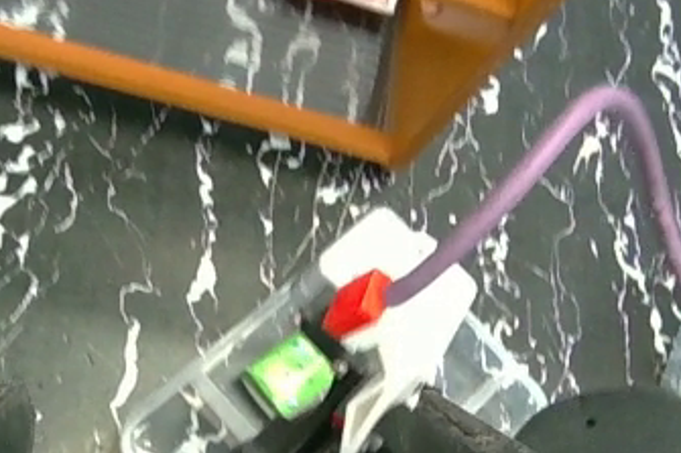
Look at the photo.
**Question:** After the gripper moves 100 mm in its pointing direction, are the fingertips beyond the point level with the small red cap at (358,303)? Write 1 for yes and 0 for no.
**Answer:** 1

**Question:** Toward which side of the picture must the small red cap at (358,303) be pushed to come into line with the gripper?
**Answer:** left

